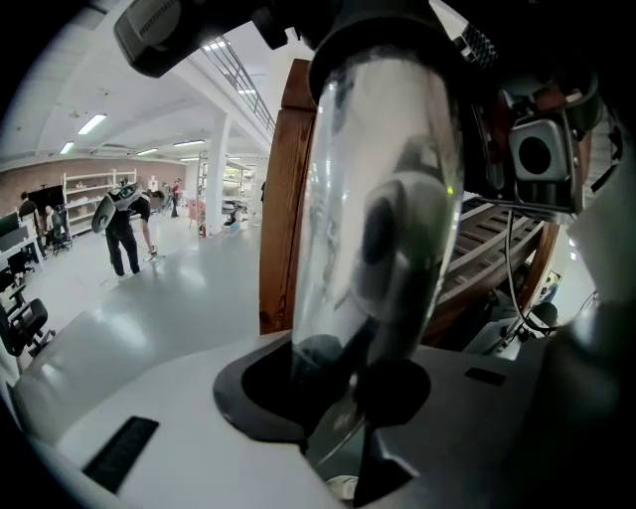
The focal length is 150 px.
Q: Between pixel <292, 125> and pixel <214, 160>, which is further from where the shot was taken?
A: pixel <214, 160>
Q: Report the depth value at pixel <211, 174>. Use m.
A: 2.246 m
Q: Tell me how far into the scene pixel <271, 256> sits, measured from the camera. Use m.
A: 0.361 m
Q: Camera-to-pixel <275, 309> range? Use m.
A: 0.420 m
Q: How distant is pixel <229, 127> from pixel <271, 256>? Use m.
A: 3.397 m
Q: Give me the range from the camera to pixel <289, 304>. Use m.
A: 0.417 m
